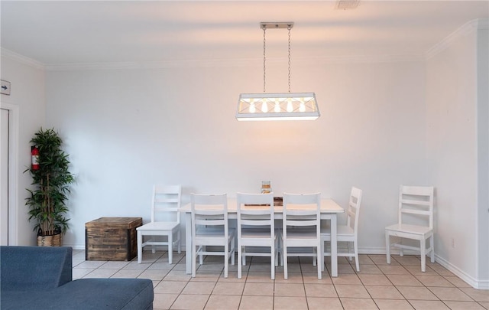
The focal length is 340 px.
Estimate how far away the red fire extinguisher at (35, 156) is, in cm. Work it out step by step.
Opposite edges: (35, 146), (34, 170)
Physical size ~ 32.1 cm
Apparent size = sqrt((35 - 34)**2 + (170 - 146)**2) = 24 px
Distance = focal length * physical size / apparent size = 340 * 32.1 / 24 = 454.8 cm
